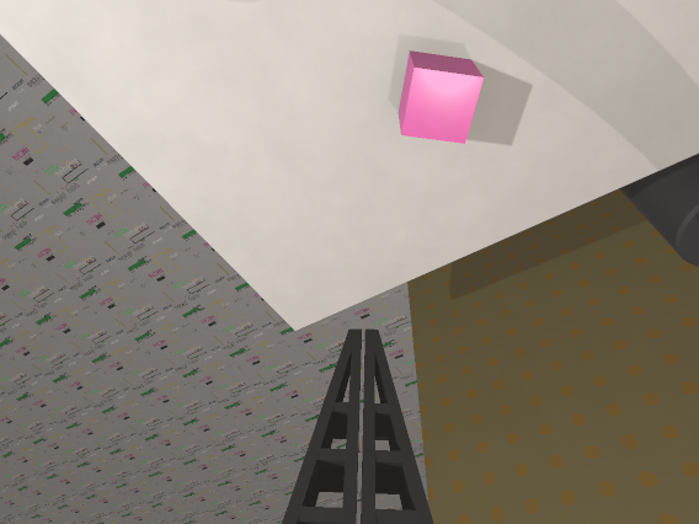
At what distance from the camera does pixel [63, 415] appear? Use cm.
209.0 cm
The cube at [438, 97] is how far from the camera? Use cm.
30.0 cm
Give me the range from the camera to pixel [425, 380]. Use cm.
81.1 cm
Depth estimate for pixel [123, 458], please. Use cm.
230.6 cm
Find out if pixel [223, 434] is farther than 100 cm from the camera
Yes
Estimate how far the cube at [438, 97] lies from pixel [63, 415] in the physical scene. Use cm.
238.9 cm
